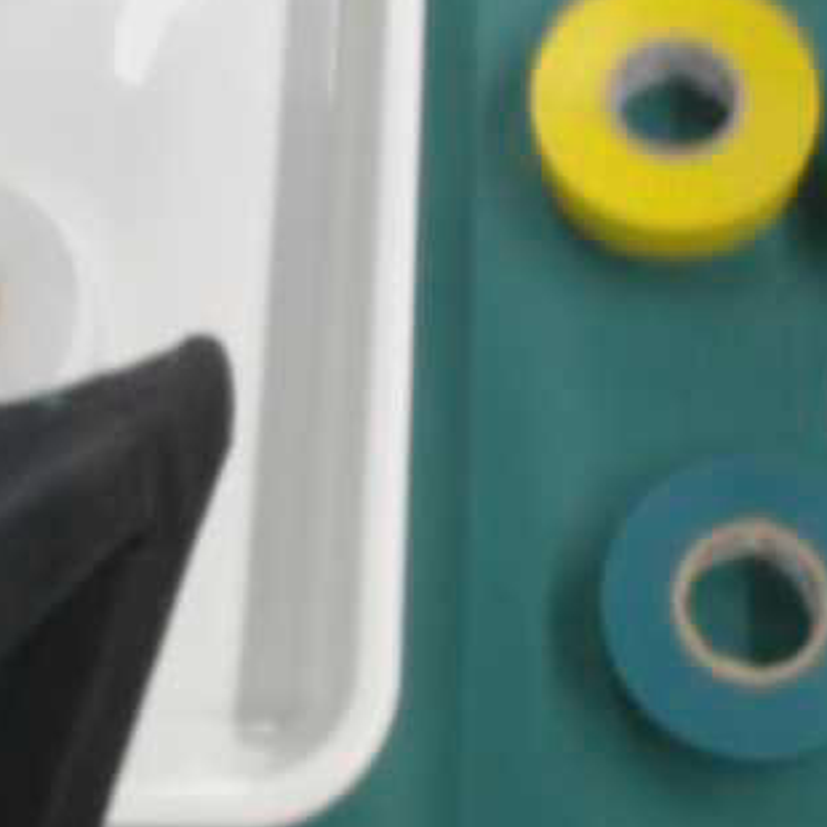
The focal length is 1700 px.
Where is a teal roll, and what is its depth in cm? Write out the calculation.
Pixel: (769, 510)
Edge pixels: (699, 468), (795, 757)
Size in pixels = √((795 - 699)² + (757 - 468)²) = 305 px
Real size ≈ 6.9 cm
Depth = focal length × real size / size in pixels = 1700 × 6.9 / 305 = 38.5 cm
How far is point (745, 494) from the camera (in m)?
0.40
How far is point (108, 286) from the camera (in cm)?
44.0
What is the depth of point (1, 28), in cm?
46.7
